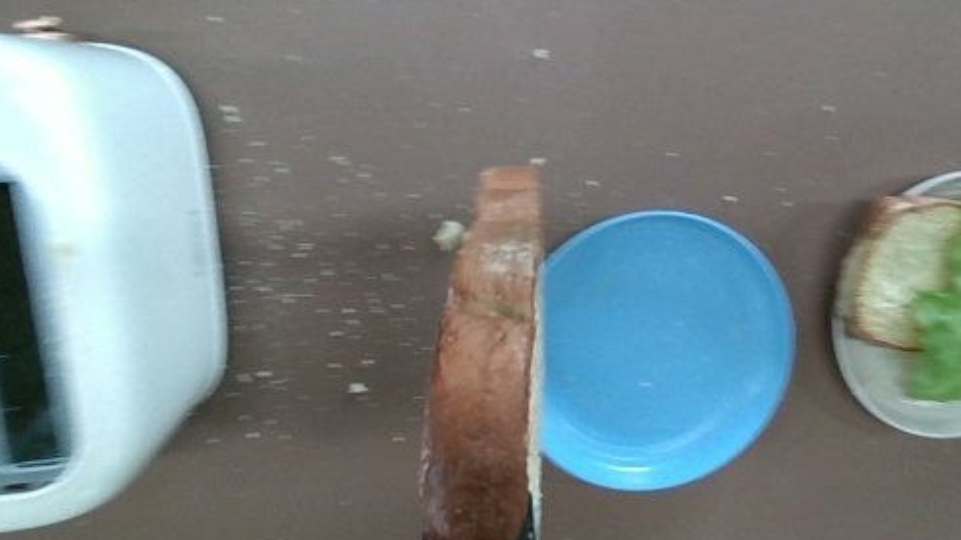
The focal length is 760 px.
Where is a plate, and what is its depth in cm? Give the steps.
Location: (667, 311)
Edges: (668, 211), (668, 485)
Size in pixels = 485 - 211 = 274 px
Physical size ≈ 19.4 cm
Distance = focal length · physical size / size in pixels = 760 · 19.4 / 274 = 53.8 cm
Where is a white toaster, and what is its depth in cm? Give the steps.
Location: (63, 321)
Edges: (60, 42), (60, 519)
Size in pixels = 519 - 42 = 477 px
Physical size ≈ 21.4 cm
Distance = focal length · physical size / size in pixels = 760 · 21.4 / 477 = 34.1 cm
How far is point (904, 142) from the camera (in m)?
0.535
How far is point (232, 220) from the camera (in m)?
0.482
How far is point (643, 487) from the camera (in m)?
0.528
